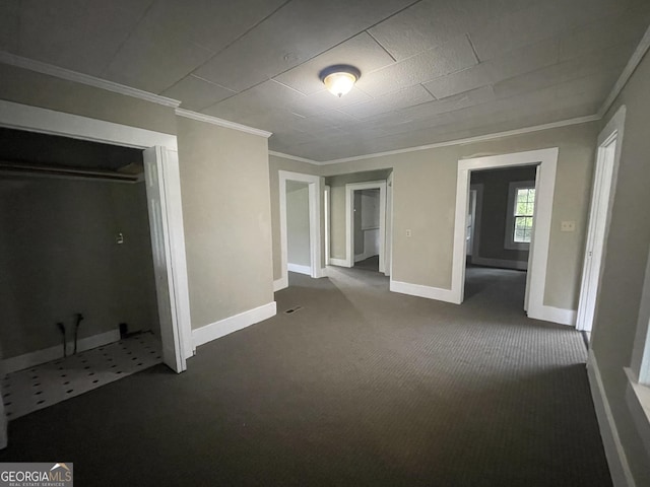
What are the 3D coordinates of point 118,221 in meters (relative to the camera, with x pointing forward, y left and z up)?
(2.88, 2.34, 0.25)

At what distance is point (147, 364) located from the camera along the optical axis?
2.44 metres

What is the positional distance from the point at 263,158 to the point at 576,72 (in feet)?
9.80

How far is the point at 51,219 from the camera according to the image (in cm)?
248

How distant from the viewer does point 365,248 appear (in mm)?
7316

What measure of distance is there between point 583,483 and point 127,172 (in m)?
4.34

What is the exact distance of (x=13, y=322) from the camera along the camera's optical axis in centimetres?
233

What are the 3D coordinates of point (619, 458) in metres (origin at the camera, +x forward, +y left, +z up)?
(1.31, -1.52, -1.11)

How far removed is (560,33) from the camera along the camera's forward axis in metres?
1.44

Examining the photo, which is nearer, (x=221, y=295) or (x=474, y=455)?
(x=474, y=455)

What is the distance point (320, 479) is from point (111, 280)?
2949mm

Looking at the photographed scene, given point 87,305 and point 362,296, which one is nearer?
point 87,305

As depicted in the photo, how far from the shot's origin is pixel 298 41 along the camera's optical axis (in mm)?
1483

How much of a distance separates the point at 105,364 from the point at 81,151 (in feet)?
7.12

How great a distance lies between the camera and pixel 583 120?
2.85m

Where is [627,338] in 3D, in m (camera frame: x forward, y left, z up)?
(1.42, -1.69, -0.53)

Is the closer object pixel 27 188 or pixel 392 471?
pixel 392 471

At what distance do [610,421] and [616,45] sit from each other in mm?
2255

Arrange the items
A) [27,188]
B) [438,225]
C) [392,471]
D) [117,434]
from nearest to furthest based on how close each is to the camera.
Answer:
[392,471] → [117,434] → [27,188] → [438,225]

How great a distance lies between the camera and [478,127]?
121 inches

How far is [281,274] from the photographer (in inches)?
188

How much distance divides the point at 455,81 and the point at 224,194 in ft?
8.05

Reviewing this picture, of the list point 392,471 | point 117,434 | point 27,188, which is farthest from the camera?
point 27,188
